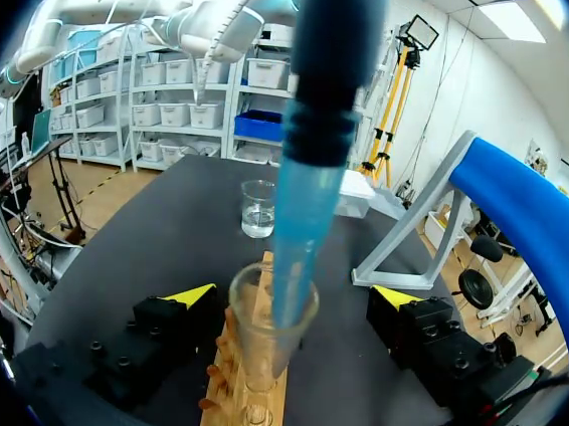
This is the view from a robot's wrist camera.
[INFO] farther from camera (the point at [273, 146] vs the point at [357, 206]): The point at [273, 146].
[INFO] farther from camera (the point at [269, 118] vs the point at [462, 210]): The point at [269, 118].
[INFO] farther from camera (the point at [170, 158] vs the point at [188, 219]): The point at [170, 158].
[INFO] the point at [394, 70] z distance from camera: 1.28 m.
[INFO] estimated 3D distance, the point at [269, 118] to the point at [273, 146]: 0.30 m.
